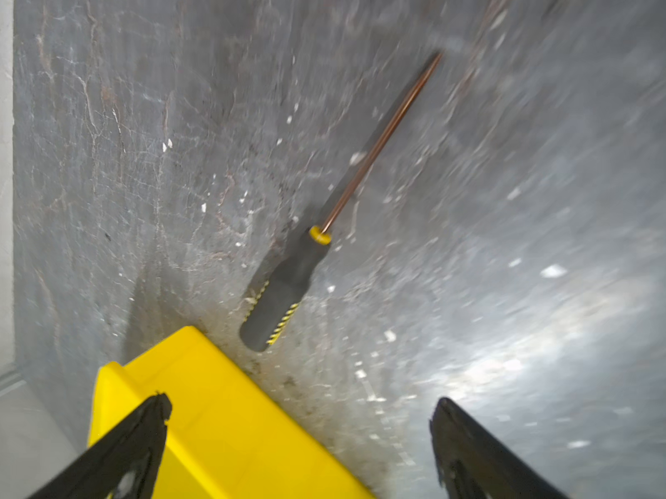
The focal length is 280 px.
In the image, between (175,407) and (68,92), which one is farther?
(68,92)

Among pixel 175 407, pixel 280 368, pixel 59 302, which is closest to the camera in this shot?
pixel 175 407

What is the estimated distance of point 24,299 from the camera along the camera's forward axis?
1.219ft

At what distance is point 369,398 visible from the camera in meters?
0.199

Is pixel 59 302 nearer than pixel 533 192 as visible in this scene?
No

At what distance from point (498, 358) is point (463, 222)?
0.238 ft

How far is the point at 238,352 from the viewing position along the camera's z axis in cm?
23.4

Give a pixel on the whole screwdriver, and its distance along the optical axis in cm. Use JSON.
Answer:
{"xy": [287, 287], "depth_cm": 16.9}

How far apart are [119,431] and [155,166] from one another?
7.88 inches

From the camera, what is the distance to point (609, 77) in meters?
0.120

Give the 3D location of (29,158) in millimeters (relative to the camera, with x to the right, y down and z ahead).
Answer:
(-334, -95, 270)

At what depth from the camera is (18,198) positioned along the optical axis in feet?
0.986

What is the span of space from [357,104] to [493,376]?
158 millimetres

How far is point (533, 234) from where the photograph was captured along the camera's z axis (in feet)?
0.465

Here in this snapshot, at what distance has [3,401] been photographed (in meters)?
0.497

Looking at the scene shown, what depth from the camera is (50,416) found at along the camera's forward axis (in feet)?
1.544

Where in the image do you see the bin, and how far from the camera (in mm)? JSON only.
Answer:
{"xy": [219, 411], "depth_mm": 201}

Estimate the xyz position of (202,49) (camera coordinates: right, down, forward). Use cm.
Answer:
(-8.4, -12.1, 17.1)

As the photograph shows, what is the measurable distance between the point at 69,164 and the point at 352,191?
289 millimetres
